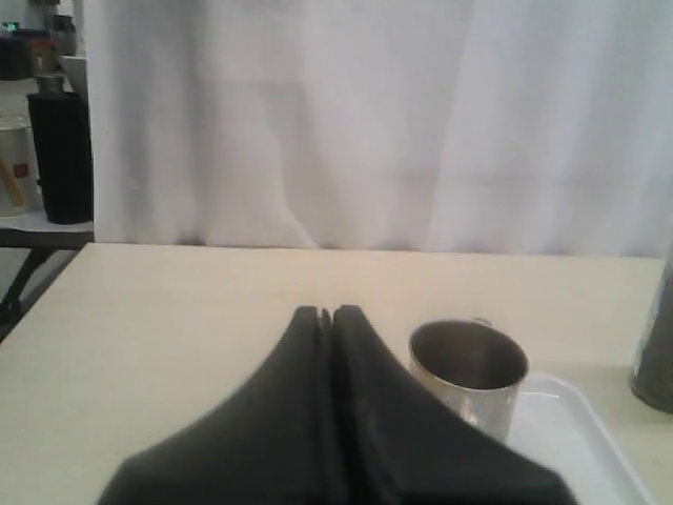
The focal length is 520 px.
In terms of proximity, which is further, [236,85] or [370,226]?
[370,226]

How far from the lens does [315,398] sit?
0.078 meters

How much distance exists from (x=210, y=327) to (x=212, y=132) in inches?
9.27

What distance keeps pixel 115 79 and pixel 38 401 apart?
0.347 metres

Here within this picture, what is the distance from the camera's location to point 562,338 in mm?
528

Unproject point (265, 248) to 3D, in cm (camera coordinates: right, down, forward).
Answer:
(-9.2, 2.6, 68.8)

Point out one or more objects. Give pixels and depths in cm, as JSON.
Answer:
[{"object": "dark cylinder", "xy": [62, 156], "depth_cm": 72.1}, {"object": "tray", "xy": [568, 442], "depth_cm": 39.8}]

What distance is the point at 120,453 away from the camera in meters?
0.372

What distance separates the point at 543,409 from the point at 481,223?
30.7 cm

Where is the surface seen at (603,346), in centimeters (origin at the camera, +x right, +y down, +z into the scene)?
(26.6, 11.6, 51.7)

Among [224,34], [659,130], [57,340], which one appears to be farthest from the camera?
[659,130]

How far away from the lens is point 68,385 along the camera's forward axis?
435 mm

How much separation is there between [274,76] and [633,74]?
42.7 cm

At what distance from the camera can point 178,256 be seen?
0.659 m

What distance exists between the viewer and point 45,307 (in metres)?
0.540

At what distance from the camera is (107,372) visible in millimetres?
451

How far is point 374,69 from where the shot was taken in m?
0.597
